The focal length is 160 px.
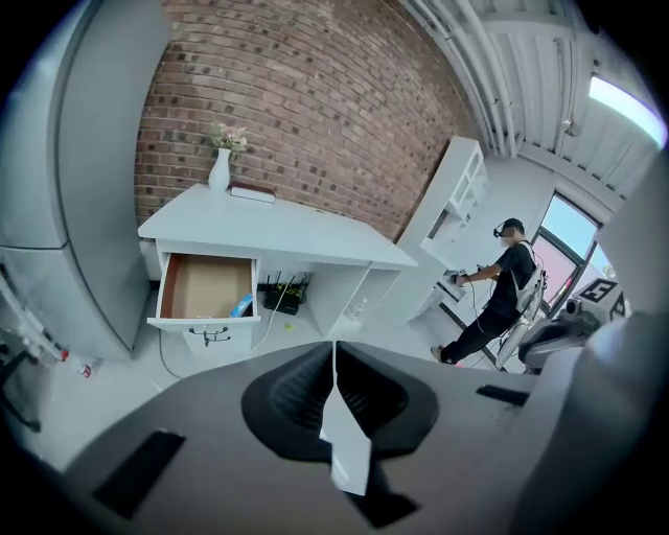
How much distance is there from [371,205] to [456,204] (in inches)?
42.47

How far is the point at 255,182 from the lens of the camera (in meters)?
0.89

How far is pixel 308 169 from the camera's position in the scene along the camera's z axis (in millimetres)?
1006

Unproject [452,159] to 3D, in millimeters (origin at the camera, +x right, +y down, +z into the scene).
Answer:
(1297, -1205, 1358)

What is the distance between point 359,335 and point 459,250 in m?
2.40

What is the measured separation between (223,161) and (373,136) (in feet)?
3.59

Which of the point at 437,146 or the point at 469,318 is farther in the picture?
the point at 469,318

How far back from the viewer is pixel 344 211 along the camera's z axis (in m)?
1.36

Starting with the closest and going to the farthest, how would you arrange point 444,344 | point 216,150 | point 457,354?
point 216,150, point 457,354, point 444,344

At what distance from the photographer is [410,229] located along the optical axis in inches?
70.88

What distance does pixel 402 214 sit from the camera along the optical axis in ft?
5.86

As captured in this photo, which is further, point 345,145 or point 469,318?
point 469,318

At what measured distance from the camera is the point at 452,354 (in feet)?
4.39

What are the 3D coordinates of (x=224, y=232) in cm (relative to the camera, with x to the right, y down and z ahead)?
(-37.7, -11.2, 46.1)

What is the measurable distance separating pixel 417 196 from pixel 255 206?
70.91 inches

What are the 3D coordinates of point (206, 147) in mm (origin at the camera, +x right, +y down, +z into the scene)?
(-746, -677, 627)

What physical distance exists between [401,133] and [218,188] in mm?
1516

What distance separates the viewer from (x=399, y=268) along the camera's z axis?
39.07 inches

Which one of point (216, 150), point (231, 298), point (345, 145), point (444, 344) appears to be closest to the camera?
point (231, 298)

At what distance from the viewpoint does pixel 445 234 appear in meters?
2.19

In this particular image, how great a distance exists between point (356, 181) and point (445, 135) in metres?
1.39

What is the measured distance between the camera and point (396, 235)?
196.5cm

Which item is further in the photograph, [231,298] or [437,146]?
[437,146]
